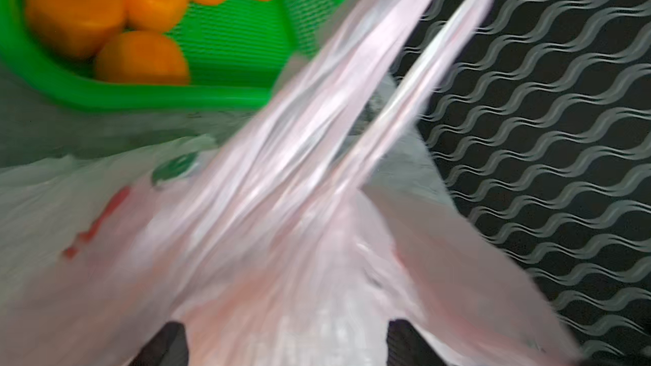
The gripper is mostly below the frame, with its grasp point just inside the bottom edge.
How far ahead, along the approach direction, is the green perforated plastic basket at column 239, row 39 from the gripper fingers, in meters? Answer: About 0.405 m along the axis.
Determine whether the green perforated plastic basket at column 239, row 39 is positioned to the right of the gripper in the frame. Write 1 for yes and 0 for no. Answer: 0
